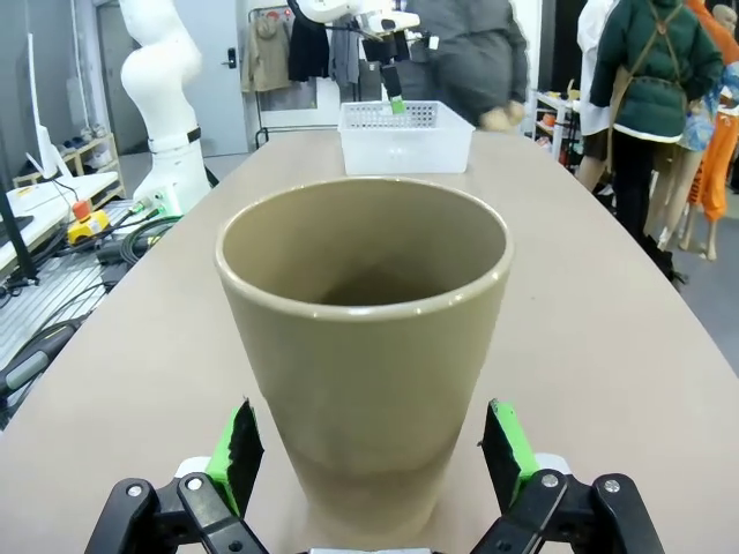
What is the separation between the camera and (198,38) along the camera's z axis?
3.053m

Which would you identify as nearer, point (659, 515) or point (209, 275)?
point (659, 515)

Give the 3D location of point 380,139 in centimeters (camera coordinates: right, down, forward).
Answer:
(1.3, -23.2, 60.1)

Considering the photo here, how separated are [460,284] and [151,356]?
0.860ft

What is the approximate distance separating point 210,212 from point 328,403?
1.623ft

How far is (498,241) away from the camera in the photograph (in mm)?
123

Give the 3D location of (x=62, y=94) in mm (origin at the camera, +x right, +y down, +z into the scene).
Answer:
(-2424, -1560, 2357)

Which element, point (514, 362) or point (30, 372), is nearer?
point (514, 362)

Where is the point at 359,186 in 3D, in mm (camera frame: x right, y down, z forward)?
(-5, -40, 153)

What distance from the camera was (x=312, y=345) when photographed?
0.296 feet

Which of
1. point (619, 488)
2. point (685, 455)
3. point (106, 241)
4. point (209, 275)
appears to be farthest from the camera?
point (106, 241)

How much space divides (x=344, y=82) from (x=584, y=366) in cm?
365.3

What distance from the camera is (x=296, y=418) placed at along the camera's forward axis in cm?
11.3

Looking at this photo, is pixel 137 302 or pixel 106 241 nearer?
pixel 137 302

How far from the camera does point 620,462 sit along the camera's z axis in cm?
21.1

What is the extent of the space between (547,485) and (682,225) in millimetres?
3039

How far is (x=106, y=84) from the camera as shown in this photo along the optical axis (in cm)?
353.6

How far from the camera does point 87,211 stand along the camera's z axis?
73.5 cm

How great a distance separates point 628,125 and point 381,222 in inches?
68.76

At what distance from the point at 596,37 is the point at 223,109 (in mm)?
3157

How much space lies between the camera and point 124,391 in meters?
0.268

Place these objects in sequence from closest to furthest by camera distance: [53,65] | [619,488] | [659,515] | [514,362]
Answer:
[619,488]
[659,515]
[514,362]
[53,65]

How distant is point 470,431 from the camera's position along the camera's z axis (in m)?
0.243
